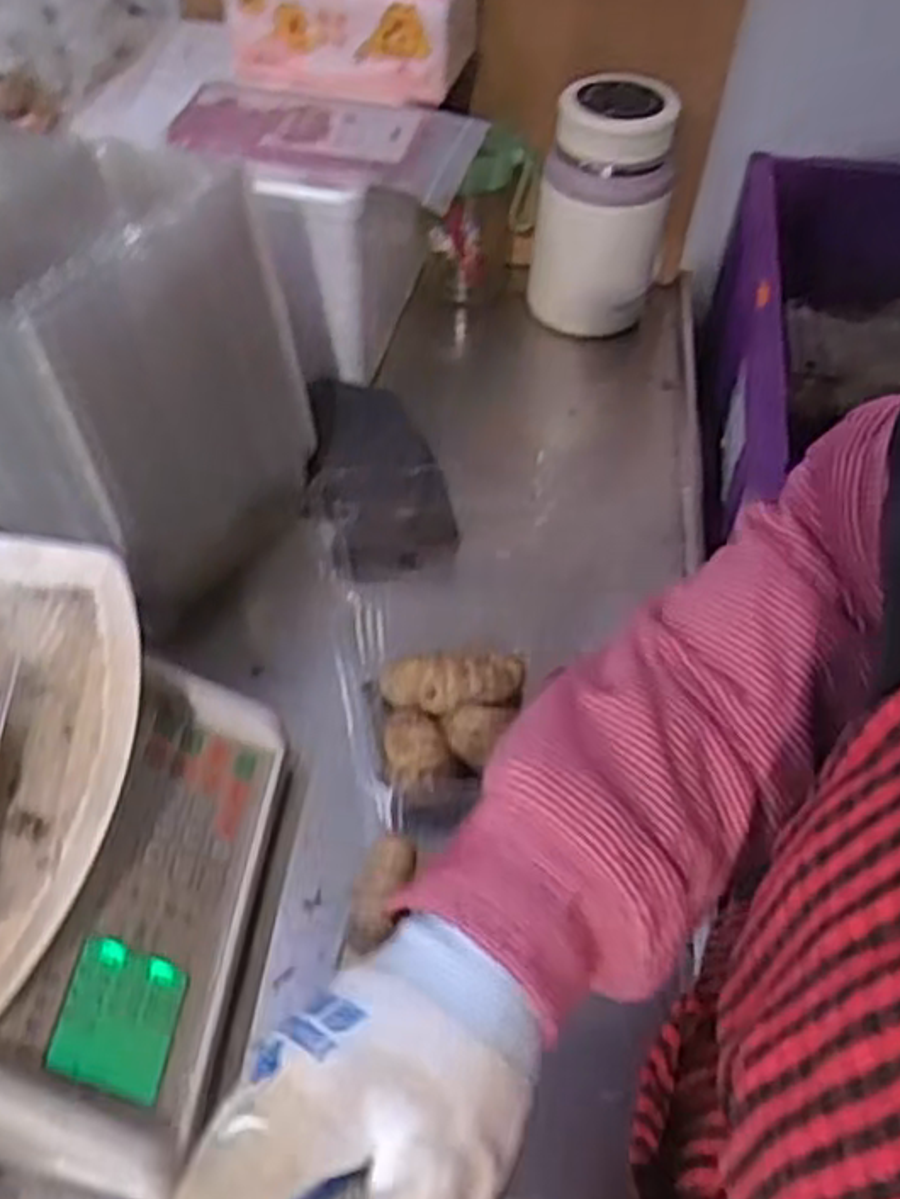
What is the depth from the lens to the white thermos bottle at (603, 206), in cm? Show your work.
Edges: (622, 73), (583, 340)
Real size across the line of sight ≈ 20.7 cm
Size in pixels = √((622 - 583)² + (340 - 73)²) = 270 px
Focal length ≈ 1100 px
Distance from the camera = focal length · real size / size in pixels = 1100 · 20.7 / 270 = 84.3 cm
